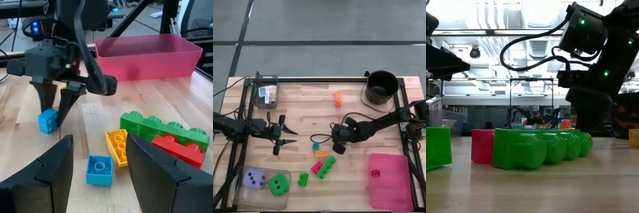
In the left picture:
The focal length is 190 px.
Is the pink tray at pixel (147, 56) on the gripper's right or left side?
right
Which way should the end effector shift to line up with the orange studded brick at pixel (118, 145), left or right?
right
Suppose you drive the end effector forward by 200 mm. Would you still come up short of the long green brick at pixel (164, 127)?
no
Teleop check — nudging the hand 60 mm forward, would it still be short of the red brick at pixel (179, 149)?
yes
